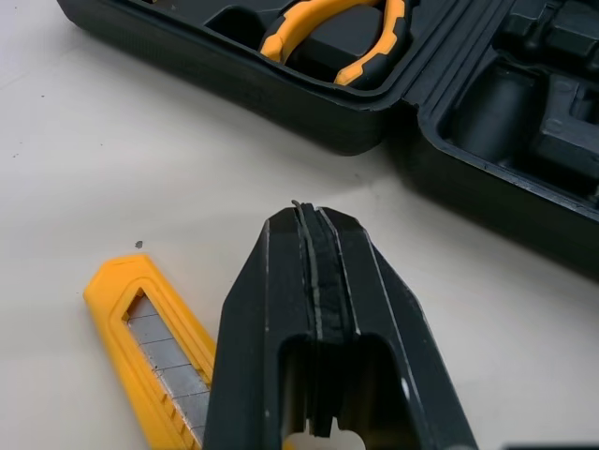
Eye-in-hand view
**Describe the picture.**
A black gripper reaches over a white surface with a yellow utility knife and an open black tool case holding something with orange and black handles.

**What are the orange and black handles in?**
The open black case.

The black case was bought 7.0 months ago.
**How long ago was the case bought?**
7.0 months ago.

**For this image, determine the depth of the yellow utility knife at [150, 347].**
About 0.106 m

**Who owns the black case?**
Can't tell from the photo.

